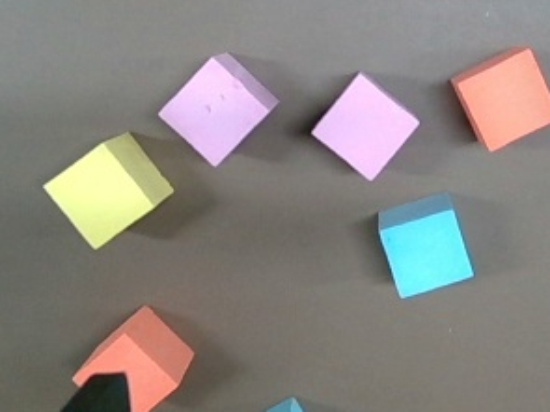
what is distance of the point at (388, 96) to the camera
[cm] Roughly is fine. About 56 cm.
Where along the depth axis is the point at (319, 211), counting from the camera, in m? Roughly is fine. 0.63 m, roughly.
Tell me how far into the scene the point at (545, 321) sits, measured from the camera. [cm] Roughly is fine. 62 cm or so.
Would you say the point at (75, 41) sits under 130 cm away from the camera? yep
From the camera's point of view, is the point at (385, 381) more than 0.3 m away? yep
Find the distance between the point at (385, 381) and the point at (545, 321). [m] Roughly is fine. Estimated: 0.15 m.
